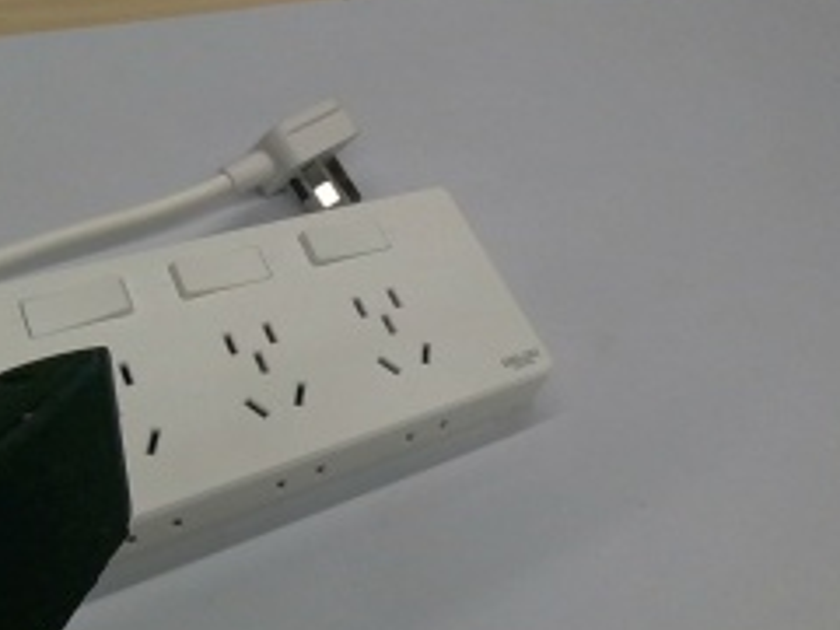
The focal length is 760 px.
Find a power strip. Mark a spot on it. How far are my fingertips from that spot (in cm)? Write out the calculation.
Where the fingertips would meet: at (509, 381), depth ≈ 11.2 cm
Power strip: at (320, 337), depth ≈ 24.0 cm
Forward = object depth - fingertip depth = 24.0 - 11.2 = 12.8 cm
Right of the fingertips ≈ -4.8 cm
Down from the fingertips ≈ -1.2 cm
Distance = sqrt(forward^2 + right^2 + down^2) = sqrt(12.8^2 + (-4.8)^2 + (-1.2)^2) = 13.7 cm
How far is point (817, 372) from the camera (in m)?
0.32
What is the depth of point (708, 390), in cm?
29.8
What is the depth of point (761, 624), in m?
0.25
